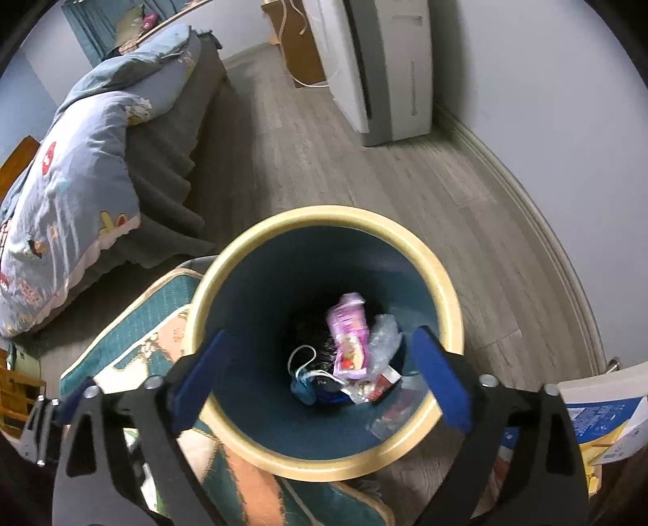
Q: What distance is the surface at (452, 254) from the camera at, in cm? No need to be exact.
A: It's about 47 centimetres away.
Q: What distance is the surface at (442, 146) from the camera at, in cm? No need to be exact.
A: It's about 62 centimetres away.
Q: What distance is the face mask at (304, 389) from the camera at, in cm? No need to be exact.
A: It's about 33 centimetres away.
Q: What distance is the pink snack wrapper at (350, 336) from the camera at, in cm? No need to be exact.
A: It's about 34 centimetres away.
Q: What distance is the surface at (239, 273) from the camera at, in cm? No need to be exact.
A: It's about 27 centimetres away.
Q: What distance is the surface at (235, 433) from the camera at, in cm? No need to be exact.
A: It's about 17 centimetres away.
